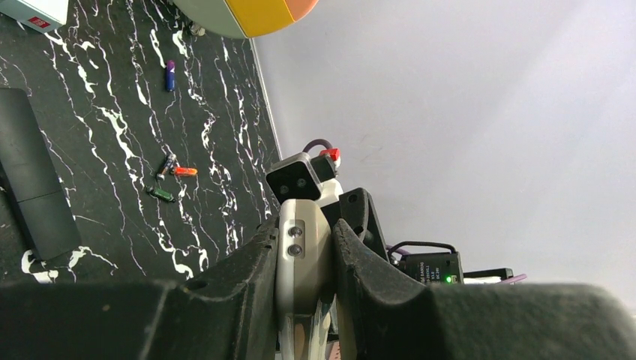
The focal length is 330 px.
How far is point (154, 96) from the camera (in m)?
0.435
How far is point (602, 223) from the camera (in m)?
0.657
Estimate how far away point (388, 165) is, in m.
0.759
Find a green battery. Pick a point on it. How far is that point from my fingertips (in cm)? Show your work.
Where the fingertips would meet: at (306, 221), depth ≈ 14.9 cm
Green battery: at (157, 193), depth ≈ 41.1 cm
Ahead = object depth - fingertip depth = 41.1 - 14.9 = 26.2 cm
Right of the fingertips ≈ -19.4 cm
Down from the fingertips ≈ -0.5 cm
Distance = √(ahead² + right² + down²) = √(26.2² + (-19.4)² + (-0.5)²) = 32.6 cm
